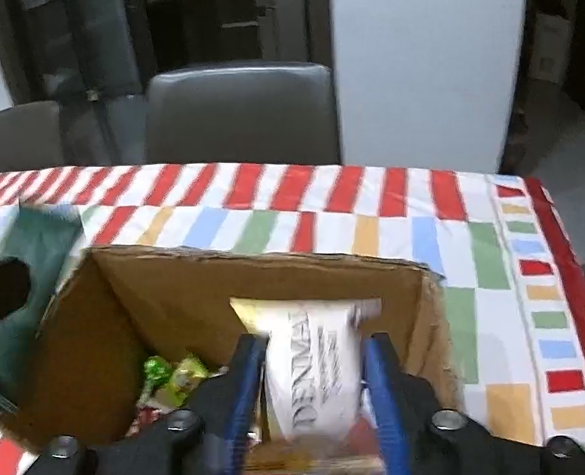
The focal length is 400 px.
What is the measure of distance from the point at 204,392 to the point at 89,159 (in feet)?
6.924

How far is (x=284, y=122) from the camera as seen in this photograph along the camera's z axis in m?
0.667

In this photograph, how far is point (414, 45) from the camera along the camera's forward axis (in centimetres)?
109.6

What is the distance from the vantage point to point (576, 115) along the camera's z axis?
7.317 feet

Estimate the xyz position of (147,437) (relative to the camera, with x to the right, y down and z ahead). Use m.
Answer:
(-0.030, 0.041, 0.071)

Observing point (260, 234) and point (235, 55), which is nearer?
point (260, 234)

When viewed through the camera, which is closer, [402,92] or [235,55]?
[402,92]

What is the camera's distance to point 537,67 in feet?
8.629

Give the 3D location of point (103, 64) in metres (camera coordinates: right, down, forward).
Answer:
(-0.829, -0.748, 1.483)

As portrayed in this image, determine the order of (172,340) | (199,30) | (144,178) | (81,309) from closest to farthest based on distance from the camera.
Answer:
1. (81,309)
2. (172,340)
3. (144,178)
4. (199,30)

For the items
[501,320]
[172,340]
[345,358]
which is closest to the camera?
[345,358]

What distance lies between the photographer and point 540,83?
267.5cm

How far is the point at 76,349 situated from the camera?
0.238 meters

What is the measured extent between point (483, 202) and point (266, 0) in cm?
125.5

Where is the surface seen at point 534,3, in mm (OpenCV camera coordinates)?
(1958, -1934, 2411)

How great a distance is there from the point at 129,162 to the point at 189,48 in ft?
6.214

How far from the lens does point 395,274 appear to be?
0.730 feet

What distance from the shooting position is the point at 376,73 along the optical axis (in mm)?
1191

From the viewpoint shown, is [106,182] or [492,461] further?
[106,182]

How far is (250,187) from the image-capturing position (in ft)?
1.818

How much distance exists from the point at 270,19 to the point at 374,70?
51.1 centimetres

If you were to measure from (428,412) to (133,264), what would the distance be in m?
0.225

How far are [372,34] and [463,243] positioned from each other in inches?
36.45
